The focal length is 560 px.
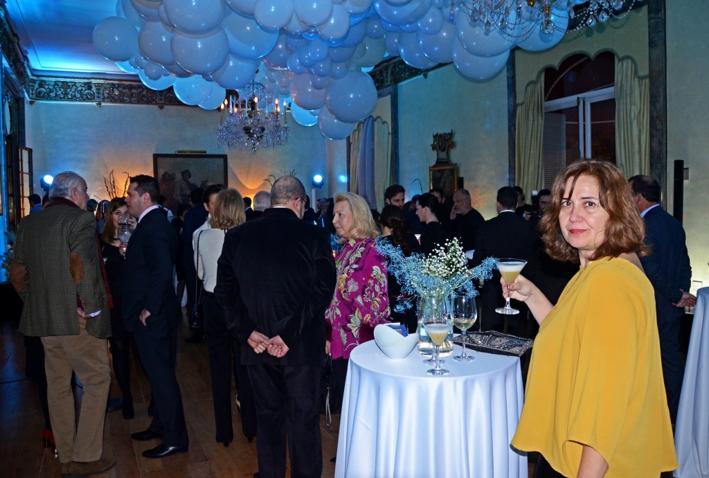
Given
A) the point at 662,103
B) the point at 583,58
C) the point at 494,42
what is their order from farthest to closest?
the point at 583,58 → the point at 662,103 → the point at 494,42

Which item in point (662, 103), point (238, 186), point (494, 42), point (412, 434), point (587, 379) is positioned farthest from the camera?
point (238, 186)

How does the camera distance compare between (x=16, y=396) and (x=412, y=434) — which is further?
(x=16, y=396)

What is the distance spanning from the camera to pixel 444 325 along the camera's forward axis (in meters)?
2.27

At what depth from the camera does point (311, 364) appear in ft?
9.25

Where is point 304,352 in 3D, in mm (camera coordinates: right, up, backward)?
(-246, -563, -2801)

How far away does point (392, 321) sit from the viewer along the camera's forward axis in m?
3.62

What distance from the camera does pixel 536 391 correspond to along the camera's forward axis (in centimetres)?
160

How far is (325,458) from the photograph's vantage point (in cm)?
346

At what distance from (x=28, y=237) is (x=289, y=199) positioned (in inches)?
62.5

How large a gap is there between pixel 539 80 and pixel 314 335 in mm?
7009

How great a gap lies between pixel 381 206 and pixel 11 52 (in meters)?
7.59

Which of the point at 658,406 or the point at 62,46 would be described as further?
the point at 62,46

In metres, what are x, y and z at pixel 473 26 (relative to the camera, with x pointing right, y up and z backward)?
(0.94, 1.67, -4.44)

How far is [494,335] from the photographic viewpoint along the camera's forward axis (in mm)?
2773

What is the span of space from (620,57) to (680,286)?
438 centimetres

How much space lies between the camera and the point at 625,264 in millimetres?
1449

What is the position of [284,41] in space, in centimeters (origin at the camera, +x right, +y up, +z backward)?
(-64, 182, -520)

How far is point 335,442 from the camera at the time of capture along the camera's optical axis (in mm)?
3711

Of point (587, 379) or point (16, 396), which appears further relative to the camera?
point (16, 396)

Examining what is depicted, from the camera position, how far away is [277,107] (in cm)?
1081

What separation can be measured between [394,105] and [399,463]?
1042 cm

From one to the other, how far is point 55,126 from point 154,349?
470 inches
